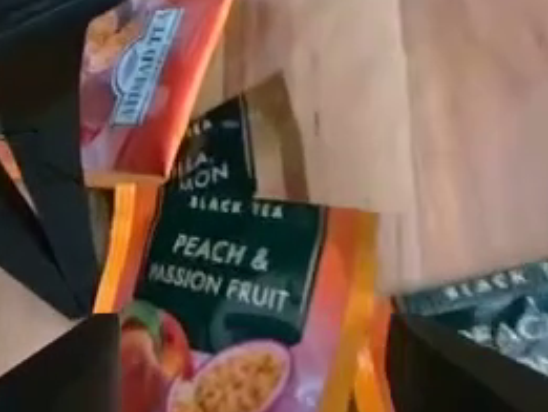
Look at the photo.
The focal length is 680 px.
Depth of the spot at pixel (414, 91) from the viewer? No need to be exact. Approx. 148 millimetres.
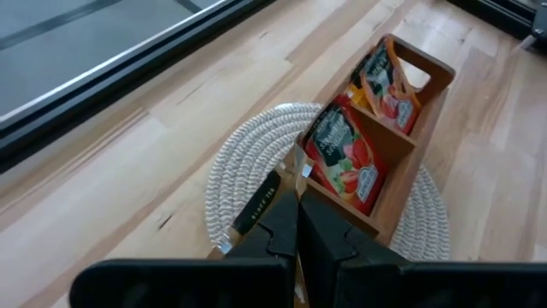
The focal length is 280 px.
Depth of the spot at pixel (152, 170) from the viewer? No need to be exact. Approx. 210 millimetres.
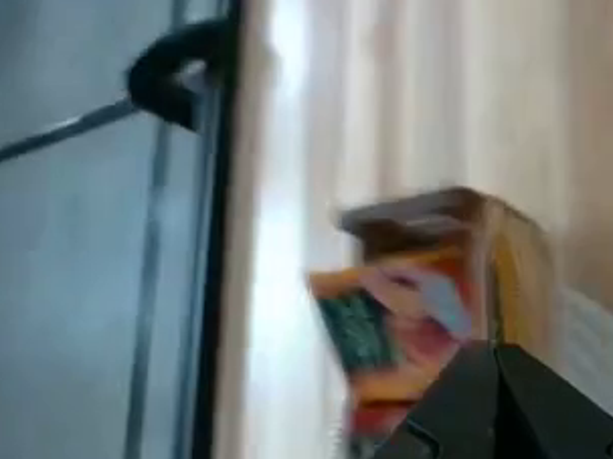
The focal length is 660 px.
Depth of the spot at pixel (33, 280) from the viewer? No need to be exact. Approx. 2451 millimetres.
